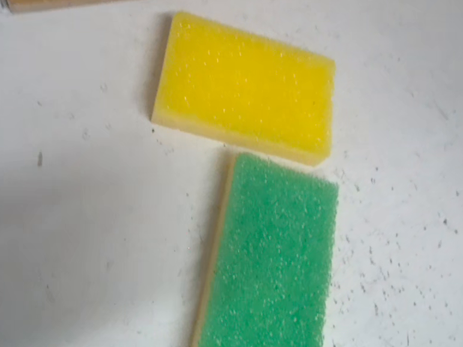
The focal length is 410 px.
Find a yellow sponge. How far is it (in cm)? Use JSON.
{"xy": [245, 90], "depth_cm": 25.6}
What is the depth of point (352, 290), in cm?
25.6
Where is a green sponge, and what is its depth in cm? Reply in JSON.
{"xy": [257, 337], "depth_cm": 21.3}
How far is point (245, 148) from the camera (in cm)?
26.2
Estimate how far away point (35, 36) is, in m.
0.253
